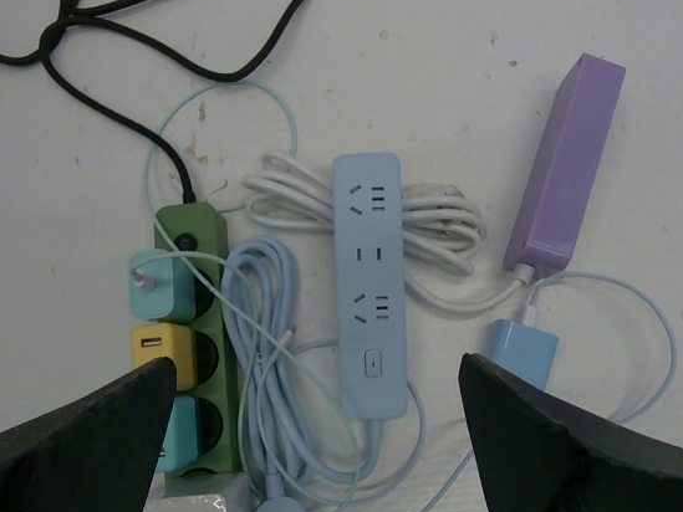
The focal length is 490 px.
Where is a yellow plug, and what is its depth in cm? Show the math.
Position in the image: (161, 339)
Edges: (132, 357), (194, 357)
Apparent size = 194 - 132 = 62 px
Actual size: about 3.8 cm
Distance from the camera = focal length * actual size / apparent size = 490 * 3.8 / 62 = 30.0 cm
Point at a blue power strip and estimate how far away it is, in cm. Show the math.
Position in the image: (366, 179)
Edges: (365, 154), (374, 419)
Apparent size = sqrt((374 - 365)^2 + (419 - 154)^2) = 265 px
Actual size: about 17.1 cm
Distance from the camera = focal length * actual size / apparent size = 490 * 17.1 / 265 = 31.6 cm
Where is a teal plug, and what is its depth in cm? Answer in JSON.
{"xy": [161, 283], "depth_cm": 29.0}
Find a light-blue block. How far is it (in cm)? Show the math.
Position in the image: (181, 449)
Edges: (175, 469), (195, 398)
Apparent size = sqrt((195 - 175)^2 + (469 - 398)^2) = 74 px
Actual size: about 4.6 cm
Distance from the camera = focal length * actual size / apparent size = 490 * 4.6 / 74 = 30.5 cm
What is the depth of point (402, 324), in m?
0.312
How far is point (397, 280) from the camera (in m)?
0.311
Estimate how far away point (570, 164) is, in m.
0.321
